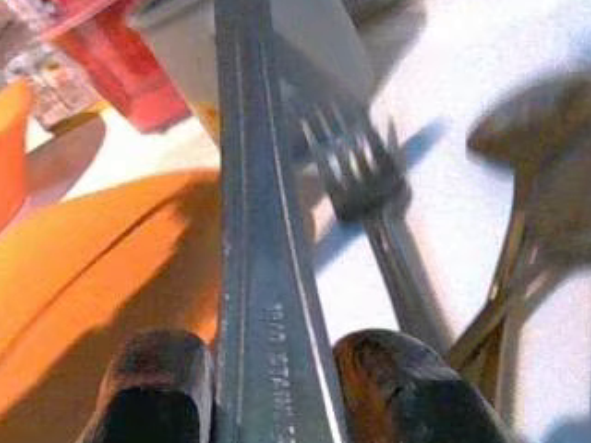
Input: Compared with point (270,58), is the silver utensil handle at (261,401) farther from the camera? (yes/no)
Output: no
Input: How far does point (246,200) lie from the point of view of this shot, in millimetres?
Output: about 96 millimetres
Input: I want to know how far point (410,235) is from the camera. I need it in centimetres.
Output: about 21.9 centimetres
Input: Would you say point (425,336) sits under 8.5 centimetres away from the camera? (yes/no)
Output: no
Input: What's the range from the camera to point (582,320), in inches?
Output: about 6.4 inches
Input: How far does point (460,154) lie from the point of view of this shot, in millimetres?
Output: about 241 millimetres
